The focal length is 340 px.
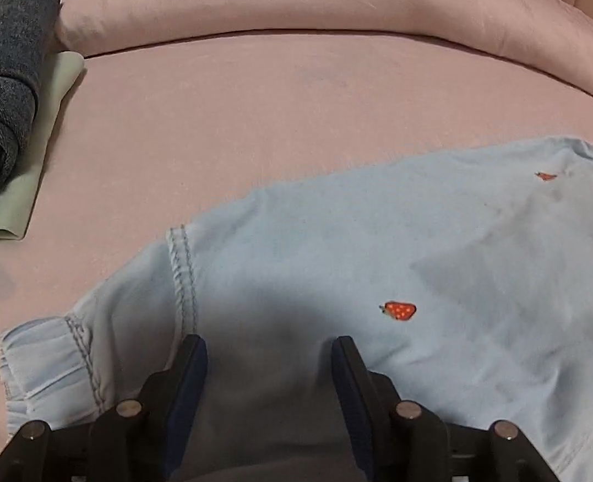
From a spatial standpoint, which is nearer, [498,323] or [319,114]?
[498,323]

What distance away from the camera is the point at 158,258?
12.9 cm

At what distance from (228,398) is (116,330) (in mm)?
51

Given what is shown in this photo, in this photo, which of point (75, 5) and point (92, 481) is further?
point (75, 5)

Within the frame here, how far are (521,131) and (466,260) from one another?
0.159m

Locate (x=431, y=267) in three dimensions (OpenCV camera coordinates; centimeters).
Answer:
(6.1, 1.1, 14.5)

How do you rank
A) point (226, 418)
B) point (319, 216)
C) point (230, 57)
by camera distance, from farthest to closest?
point (230, 57)
point (319, 216)
point (226, 418)

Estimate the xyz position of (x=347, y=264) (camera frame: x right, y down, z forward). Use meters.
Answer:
(0.022, 0.010, 0.142)

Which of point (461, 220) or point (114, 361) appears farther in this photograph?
point (461, 220)

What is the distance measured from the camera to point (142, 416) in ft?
0.222

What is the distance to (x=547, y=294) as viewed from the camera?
137mm

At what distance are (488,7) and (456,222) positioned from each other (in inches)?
10.45

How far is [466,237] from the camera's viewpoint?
154mm

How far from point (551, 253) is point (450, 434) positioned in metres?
0.135

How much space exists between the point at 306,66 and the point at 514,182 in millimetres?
165

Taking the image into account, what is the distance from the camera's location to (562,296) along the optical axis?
0.448 ft

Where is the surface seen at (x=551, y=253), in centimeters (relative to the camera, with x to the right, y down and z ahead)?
(14.2, 0.4, 14.9)

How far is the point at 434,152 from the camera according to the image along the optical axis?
0.186 m

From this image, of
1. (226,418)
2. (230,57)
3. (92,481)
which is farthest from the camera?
(230,57)

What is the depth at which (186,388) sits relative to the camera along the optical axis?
0.282ft

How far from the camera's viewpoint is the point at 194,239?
5.33 inches

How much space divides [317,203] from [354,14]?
20.5 centimetres

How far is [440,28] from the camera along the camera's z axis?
0.258 m
